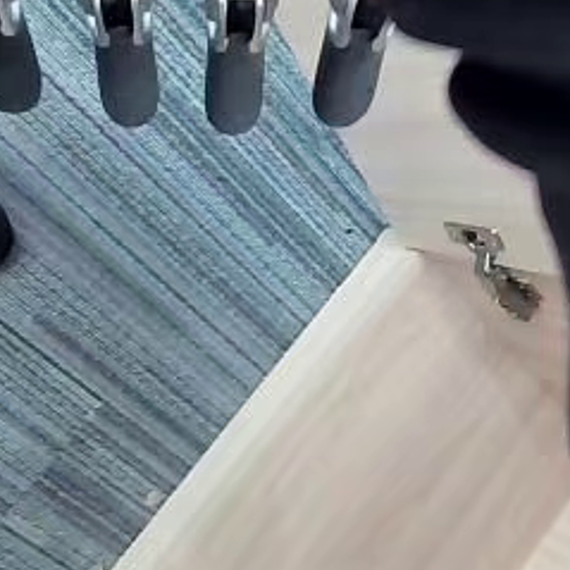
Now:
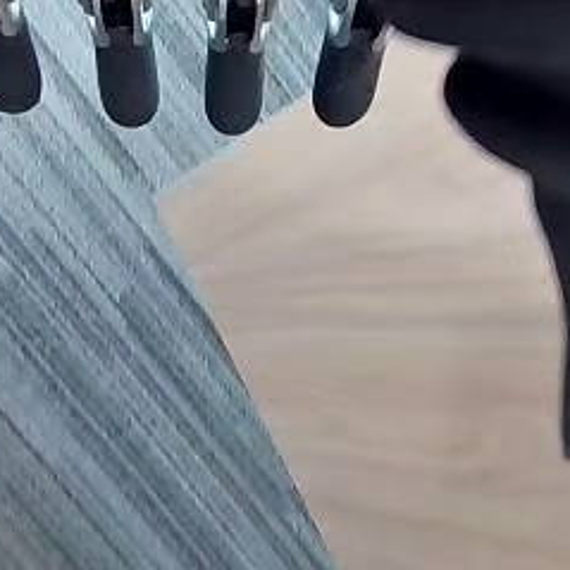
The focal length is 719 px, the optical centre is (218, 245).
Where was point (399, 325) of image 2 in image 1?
out of view
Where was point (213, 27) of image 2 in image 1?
on the gripper
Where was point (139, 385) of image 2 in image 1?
[171, 37]
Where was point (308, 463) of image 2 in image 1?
hidden
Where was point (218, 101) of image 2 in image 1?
on the gripper
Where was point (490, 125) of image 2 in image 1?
on the gripper
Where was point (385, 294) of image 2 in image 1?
out of view
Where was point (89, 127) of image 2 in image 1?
out of view
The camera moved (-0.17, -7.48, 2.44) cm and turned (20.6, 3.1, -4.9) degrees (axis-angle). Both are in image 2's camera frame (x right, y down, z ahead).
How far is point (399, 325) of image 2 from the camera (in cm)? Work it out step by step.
Same point in image 1: out of view, so can't triangulate
Depth by eye: about 40.7 cm
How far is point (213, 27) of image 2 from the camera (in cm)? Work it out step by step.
Same point in image 1: it moves with the camera, so can't triangulate
Depth by eye: about 15.5 cm
